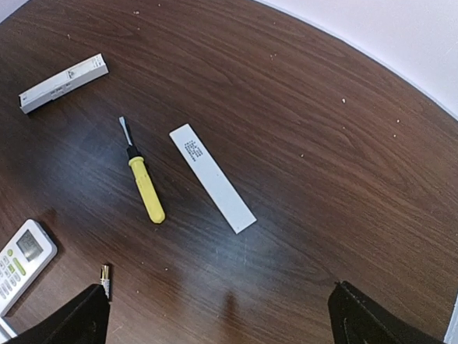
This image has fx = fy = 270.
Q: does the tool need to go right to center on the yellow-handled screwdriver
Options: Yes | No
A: No
